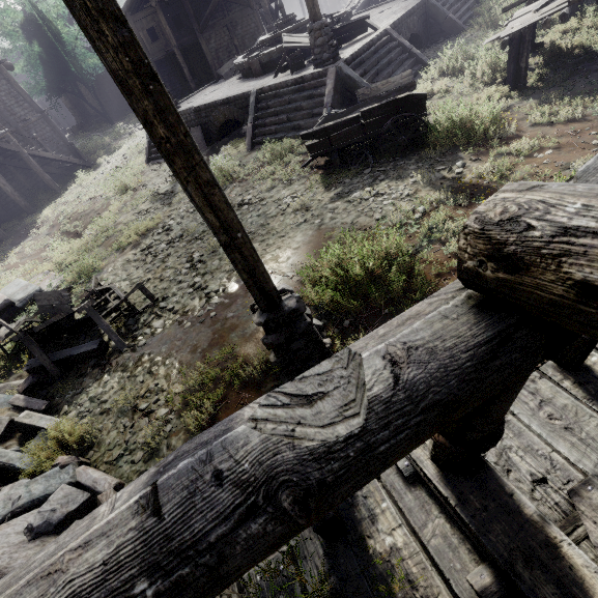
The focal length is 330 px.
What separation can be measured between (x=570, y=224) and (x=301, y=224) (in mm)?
7012

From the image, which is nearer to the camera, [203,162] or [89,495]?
[203,162]

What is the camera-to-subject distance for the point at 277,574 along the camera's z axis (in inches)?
113

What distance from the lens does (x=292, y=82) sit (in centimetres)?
1196

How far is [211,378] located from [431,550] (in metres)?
3.55

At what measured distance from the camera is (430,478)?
286cm

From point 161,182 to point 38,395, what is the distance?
34.8ft

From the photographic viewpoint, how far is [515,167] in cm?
625

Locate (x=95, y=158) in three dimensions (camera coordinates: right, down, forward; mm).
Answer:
(-14901, -10334, 25193)

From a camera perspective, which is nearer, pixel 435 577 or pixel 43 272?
pixel 435 577

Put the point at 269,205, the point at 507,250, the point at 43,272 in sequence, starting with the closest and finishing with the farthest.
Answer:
the point at 507,250
the point at 269,205
the point at 43,272

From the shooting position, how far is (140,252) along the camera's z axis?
9903mm

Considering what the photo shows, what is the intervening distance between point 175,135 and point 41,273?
12136 millimetres

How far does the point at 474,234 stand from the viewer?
110cm

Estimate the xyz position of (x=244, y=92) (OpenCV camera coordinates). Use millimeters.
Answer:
(-2154, -8157, 13435)

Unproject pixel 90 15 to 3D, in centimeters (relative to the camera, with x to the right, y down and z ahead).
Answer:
(-129, -177, 216)

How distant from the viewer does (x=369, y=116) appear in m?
8.15

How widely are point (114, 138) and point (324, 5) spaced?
62146mm

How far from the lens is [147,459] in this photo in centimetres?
456

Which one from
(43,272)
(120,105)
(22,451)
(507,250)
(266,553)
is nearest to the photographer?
(507,250)

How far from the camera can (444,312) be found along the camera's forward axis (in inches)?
50.9

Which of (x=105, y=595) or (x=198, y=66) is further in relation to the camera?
(x=198, y=66)

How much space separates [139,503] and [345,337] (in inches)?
152
